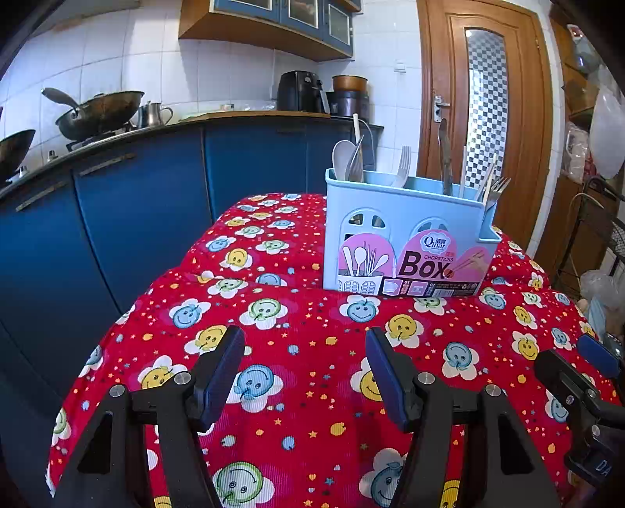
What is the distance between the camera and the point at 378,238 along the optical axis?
198 millimetres

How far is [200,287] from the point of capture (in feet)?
0.777

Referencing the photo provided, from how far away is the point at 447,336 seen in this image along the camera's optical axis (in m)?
0.177

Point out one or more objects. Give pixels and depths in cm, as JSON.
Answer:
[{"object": "desk", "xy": [312, 430], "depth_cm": 12.1}, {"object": "white fork", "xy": [402, 165], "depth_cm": 20.5}, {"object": "light blue plastic utensil box", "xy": [406, 249], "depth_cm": 19.9}]

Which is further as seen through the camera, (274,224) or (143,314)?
(274,224)

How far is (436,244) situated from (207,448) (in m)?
0.235

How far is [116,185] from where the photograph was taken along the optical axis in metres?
0.422

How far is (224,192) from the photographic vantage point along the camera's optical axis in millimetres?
702

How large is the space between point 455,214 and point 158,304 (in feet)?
0.950

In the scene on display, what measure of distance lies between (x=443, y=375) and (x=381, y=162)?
1613mm

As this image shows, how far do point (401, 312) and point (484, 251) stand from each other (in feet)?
0.361

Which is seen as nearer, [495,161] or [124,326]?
[124,326]

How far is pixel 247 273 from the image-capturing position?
275 millimetres

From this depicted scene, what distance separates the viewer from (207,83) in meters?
0.870

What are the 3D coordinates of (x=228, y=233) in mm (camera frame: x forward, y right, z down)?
(339, -116, -51)

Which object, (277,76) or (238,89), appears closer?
(238,89)

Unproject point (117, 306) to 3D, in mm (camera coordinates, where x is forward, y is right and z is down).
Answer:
(518, -533, 110)

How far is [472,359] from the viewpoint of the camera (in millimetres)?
152
